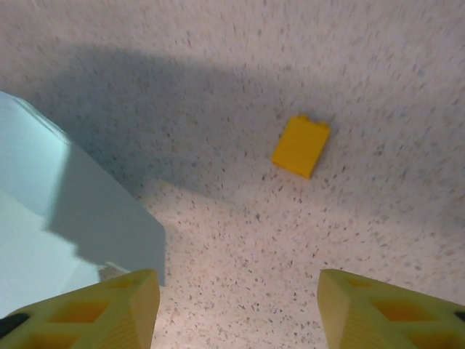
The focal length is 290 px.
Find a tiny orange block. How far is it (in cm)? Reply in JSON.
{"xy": [301, 145], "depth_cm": 21.1}
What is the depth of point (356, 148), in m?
0.215
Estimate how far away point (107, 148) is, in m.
0.277
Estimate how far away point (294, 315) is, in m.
0.202
